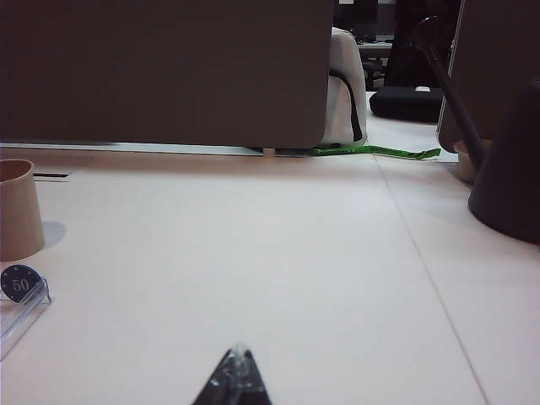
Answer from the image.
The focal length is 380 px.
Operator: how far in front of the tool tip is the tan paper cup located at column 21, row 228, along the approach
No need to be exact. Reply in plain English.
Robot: 264 mm from the fingertips.
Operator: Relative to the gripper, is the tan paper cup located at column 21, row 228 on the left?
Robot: Yes.
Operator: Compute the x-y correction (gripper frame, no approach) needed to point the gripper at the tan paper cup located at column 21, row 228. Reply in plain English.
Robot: Move the gripper 264 mm to the left and 155 mm down.
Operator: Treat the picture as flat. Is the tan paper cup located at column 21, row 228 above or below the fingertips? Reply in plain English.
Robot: The tan paper cup located at column 21, row 228 appears above the fingertips in the picture.
